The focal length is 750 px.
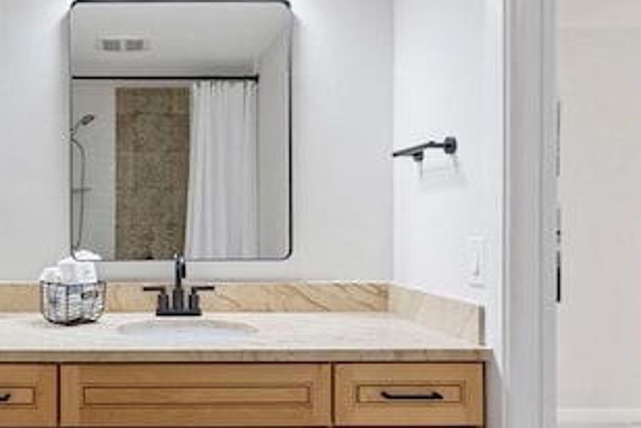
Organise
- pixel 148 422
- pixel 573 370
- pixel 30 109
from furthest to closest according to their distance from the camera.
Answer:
pixel 573 370 > pixel 30 109 > pixel 148 422

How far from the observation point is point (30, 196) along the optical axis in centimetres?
241

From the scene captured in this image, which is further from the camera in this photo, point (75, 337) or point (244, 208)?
point (244, 208)

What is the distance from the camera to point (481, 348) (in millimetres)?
1940

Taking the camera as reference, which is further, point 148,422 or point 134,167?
point 134,167

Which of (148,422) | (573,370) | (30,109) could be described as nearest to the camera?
(148,422)

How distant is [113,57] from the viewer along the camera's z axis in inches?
97.3

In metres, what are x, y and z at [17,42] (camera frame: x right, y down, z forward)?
(-1.01, -0.58, 2.40)

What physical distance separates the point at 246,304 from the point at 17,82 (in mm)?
1076

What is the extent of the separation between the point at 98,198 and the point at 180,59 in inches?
21.5

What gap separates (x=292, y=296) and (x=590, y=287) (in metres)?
2.66

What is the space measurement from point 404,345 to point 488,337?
20cm

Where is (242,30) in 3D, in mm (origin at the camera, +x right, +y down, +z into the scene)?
(-270, -624, 2559)

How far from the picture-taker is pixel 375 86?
2643 mm

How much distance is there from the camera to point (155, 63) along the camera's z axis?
98.3 inches

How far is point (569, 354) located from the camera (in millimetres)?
4611

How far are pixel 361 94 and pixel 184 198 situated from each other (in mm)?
701

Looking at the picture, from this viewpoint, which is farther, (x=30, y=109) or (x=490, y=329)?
(x=30, y=109)

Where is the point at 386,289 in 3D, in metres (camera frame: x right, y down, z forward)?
(0.21, 0.26, 2.59)

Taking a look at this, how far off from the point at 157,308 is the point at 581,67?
3.24m

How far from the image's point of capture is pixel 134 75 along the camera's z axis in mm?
2488

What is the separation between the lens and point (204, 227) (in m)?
2.54

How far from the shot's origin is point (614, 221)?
466cm
